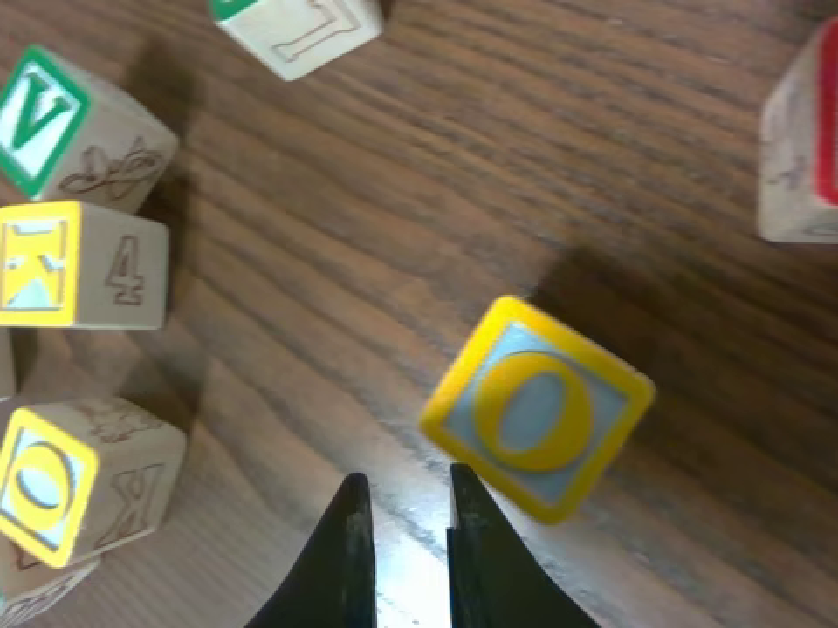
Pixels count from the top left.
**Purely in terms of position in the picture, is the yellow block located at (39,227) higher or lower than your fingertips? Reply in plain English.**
In the picture, the yellow block located at (39,227) appears higher than the fingertips.

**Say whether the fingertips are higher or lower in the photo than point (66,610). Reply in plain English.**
In the photo, the fingertips appear higher than point (66,610).

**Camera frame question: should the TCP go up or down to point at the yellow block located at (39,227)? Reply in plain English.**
In the gripper's camera frame, the direction toward the yellow block located at (39,227) is up.

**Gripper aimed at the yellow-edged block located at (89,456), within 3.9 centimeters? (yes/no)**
No.

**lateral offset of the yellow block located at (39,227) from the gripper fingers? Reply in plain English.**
Measured left/right from the fingertips, the yellow block located at (39,227) sits 8.6 centimeters left.

